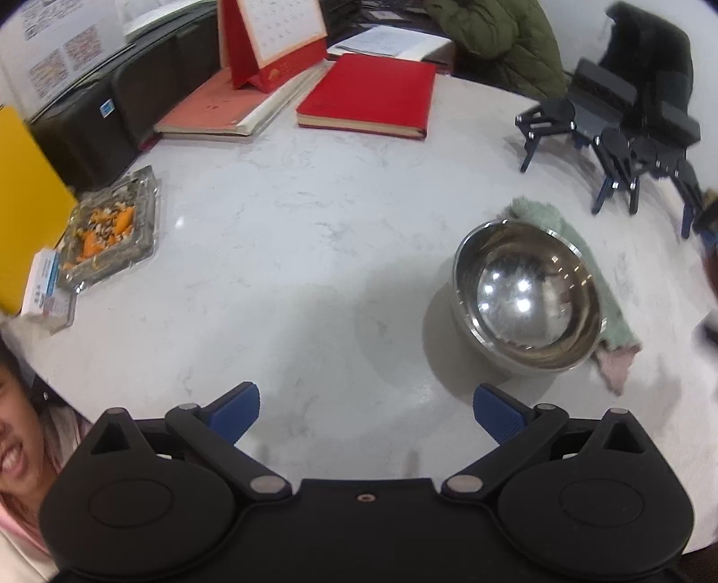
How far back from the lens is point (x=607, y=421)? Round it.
Roughly 7 centimetres.
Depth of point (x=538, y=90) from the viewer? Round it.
That's 81 centimetres.
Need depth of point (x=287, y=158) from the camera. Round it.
37 centimetres, roughly.
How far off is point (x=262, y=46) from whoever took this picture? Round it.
That's 35 centimetres.
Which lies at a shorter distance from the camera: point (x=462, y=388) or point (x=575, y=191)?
Point (x=462, y=388) is nearer the lens.
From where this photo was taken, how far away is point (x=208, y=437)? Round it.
Estimated at 7 centimetres.
